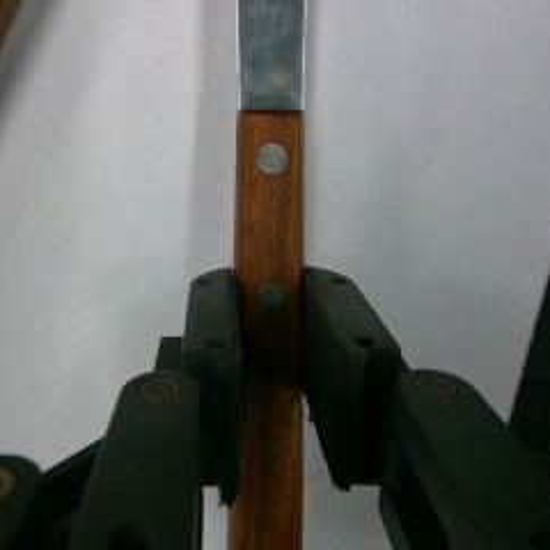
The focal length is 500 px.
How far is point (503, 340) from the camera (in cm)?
12.2
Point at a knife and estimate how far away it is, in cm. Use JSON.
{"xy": [269, 195], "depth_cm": 8.7}
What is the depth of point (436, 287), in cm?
12.0
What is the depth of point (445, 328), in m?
0.121
